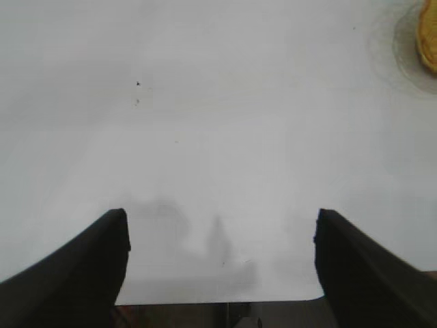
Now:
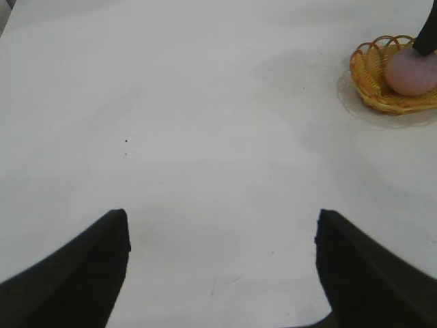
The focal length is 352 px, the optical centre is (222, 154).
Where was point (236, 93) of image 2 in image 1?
[271, 29]
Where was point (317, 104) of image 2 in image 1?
[365, 54]
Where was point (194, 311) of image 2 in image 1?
[205, 280]
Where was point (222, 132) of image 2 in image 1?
[249, 83]
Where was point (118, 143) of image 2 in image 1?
[130, 86]
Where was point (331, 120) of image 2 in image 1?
[377, 80]
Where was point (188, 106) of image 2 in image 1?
[212, 42]
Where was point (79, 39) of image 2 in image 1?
out of view
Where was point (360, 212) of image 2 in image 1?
[383, 198]
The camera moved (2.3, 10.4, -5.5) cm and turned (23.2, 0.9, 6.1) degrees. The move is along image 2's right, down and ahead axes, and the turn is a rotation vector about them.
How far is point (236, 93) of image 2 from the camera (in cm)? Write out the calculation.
In image 1: (271, 29)
Lens distortion: small
Corrected for the turn = (271, 29) rotated by (-23.2, -0.9, -6.1) degrees = (257, 172)
Disparity in y = 172 − 93 = 79 px
Pixels from centre = 172 − 154 = 18 px
Depth = (focal length × move down − pixels from centre × move ahead) ÷ disparity = (352 × 10.4 − 18 × (-5.5)) ÷ 79 = (3660.8 − (-99)) ÷ 79 = 3759.8 ÷ 79 = 47.6 cm
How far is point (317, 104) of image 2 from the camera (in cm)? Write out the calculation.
In image 1: (365, 54)
Lens distortion: small
Corrected for the turn = (365, 54) rotated by (-23.2, -0.9, -6.1) degrees = (350, 186)
Disparity in y = 186 − 104 = 82 px
Pixels from centre = 186 − 154 = 32 px
Depth = (focal length × move down − pixels from centre × move ahead) ÷ disparity = (352 × 10.4 − 32 × (-5.5)) ÷ 82 = (3660.8 − (-176)) ÷ 82 = 3836.8 ÷ 82 = 46.8 cm
